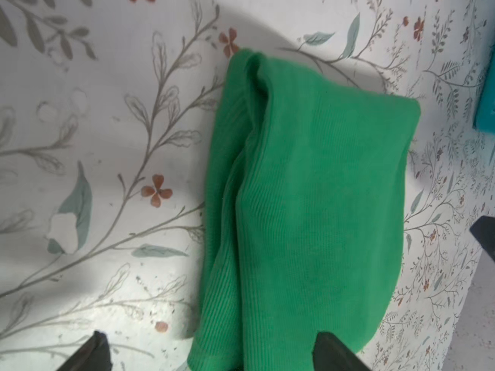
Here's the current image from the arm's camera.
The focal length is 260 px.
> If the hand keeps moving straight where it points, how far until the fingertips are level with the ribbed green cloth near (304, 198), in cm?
5.3 cm.
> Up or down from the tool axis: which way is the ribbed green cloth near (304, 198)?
Up.
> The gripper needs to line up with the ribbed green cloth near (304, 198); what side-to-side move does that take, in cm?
Right 4.5 cm.
